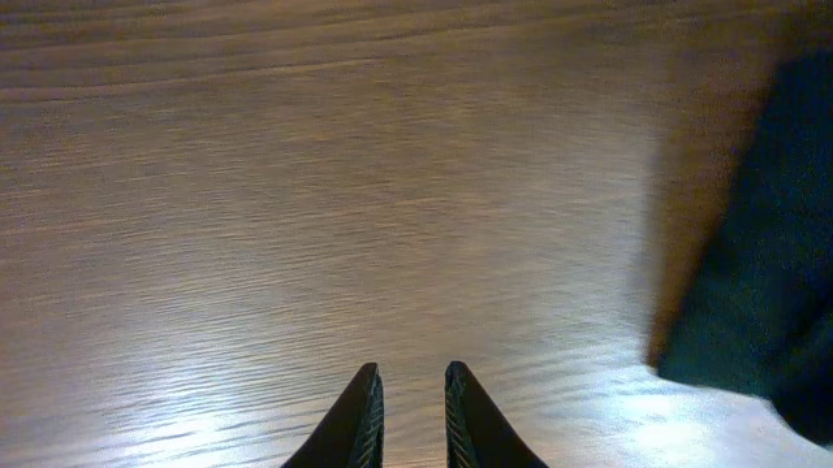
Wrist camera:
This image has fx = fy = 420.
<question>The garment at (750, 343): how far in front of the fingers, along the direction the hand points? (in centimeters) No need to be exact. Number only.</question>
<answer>8</answer>
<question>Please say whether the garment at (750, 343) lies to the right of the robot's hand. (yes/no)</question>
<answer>yes</answer>
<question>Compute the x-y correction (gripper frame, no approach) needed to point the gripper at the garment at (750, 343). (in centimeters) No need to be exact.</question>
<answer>15 right, 6 down</answer>
